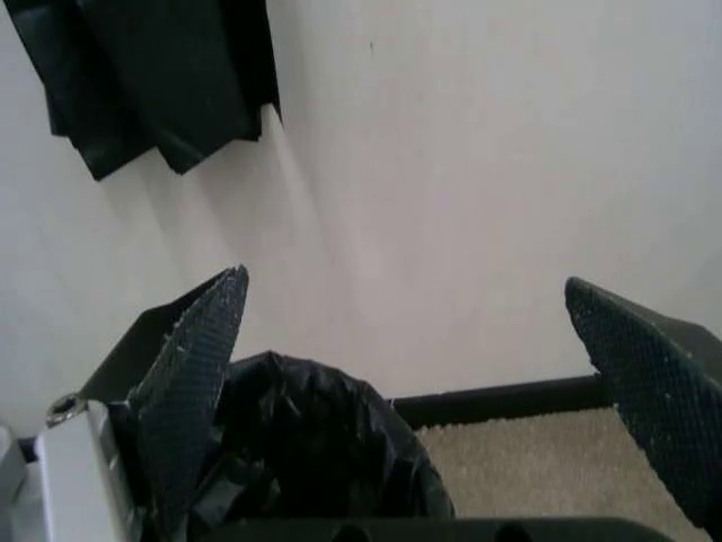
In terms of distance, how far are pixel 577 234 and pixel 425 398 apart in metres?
0.28

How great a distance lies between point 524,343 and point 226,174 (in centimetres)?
45.1

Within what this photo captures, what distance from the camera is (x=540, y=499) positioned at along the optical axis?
50.4 centimetres

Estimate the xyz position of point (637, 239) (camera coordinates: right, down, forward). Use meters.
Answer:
(0.369, -0.034, 0.467)

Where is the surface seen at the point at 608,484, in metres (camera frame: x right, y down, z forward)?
(0.353, 0.219, 0.499)

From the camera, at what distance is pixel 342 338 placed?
1.748 feet

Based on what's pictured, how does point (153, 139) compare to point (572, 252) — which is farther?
point (572, 252)

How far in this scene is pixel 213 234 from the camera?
1.521ft

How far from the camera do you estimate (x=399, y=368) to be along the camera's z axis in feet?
1.83

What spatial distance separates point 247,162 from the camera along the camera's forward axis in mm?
427

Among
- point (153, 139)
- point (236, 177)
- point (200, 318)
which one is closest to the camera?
point (200, 318)

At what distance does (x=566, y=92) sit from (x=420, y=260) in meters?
0.22

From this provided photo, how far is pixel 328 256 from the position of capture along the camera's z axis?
479 mm

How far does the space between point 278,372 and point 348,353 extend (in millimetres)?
233

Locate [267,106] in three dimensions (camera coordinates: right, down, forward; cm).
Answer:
(-9.7, -13.9, 40.4)

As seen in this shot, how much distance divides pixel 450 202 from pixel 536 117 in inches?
4.57

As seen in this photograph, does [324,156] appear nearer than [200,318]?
No

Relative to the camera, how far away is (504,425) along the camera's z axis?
23.07 inches

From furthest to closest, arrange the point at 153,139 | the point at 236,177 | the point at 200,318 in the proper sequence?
the point at 236,177 → the point at 153,139 → the point at 200,318

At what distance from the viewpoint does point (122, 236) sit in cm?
46.2

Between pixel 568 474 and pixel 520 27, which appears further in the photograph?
pixel 568 474

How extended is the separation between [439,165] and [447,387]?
0.28 m

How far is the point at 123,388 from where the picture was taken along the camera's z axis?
0.225ft
